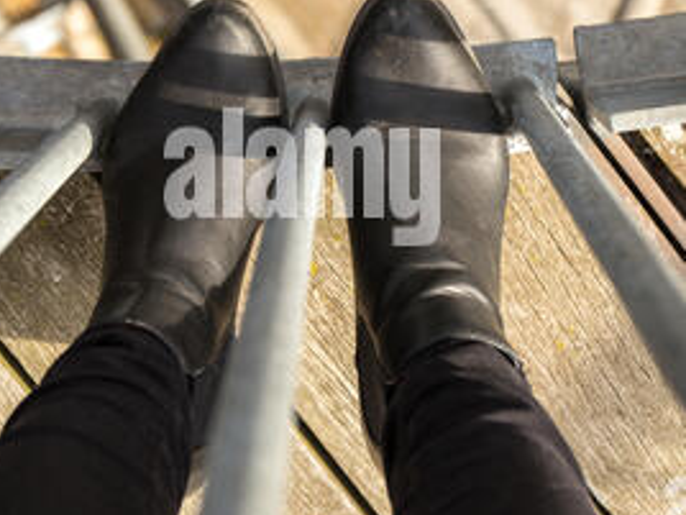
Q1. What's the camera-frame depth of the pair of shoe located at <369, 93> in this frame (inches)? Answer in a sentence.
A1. The range from the camera to the pair of shoe located at <369, 93> is 38.3 in.

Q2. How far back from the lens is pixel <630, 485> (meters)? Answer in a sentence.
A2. The range from the camera to pixel <630, 485> is 0.994 m.

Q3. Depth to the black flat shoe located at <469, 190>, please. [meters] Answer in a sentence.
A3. Looking through the camera, the black flat shoe located at <469, 190> is about 0.944 m away.

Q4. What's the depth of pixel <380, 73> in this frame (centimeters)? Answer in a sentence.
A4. The distance from the camera to pixel <380, 73> is 98.2 cm.

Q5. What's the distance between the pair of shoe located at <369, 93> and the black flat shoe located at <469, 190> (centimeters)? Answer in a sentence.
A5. A straight line from the pair of shoe located at <369, 93> to the black flat shoe located at <469, 190> would be 9.1 cm long.

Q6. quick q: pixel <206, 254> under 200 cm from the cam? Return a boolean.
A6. True

